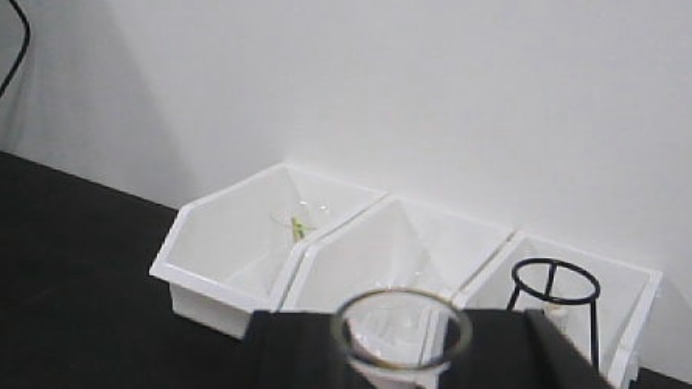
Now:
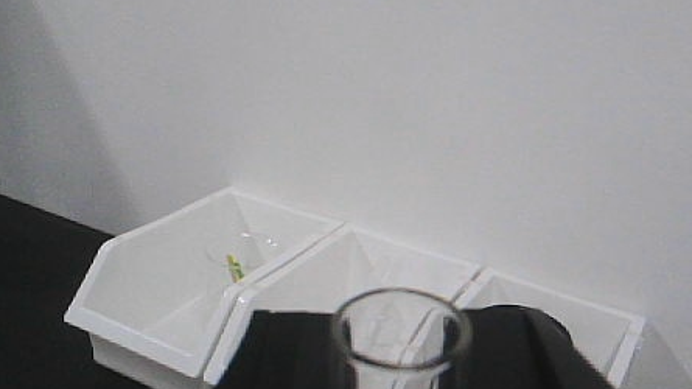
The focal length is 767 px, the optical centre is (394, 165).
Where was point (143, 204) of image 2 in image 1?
[202, 178]
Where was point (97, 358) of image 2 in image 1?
[175, 307]
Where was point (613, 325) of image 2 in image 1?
[634, 278]
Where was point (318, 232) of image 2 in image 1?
[367, 200]
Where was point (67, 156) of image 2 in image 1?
[131, 135]
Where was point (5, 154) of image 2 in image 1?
[72, 134]
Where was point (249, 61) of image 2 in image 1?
[304, 47]
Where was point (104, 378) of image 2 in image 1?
[183, 325]
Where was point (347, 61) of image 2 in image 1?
[395, 46]
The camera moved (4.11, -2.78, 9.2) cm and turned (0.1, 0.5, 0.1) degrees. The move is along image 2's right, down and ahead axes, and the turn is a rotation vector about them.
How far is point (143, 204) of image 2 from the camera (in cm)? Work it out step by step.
Match in image 1: (202, 178)
Lens distortion: small
With the camera's turn undone = (202, 178) rotated by (-0.1, -0.5, -0.1) degrees = (195, 180)
Disparity in x = 195 − 143 = 52 px
Pixels from centre = 195 − 394 = -199 px
Depth = (focal length × move right − pixels from centre × move ahead) ÷ disparity = (767 × 4.11 − (-199) × 9.2) ÷ 52 = (3152.37 − (-1830.8)) ÷ 52 = 4983.17 ÷ 52 = 95.8 cm
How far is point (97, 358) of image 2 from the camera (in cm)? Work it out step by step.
Match in image 1: (175, 307)
Lens distortion: small
With the camera's turn undone = (175, 307) rotated by (-0.1, -0.5, -0.1) degrees = (168, 309)
Disparity in x = 168 − 97 = 71 px
Pixels from centre = 168 − 394 = -226 px
Depth = (focal length × move right − pixels from centre × move ahead) ÷ disparity = (767 × 4.11 − (-226) × 9.2) ÷ 71 = (3152.37 − (-2079.2)) ÷ 71 = 5231.57 ÷ 71 = 73.7 cm
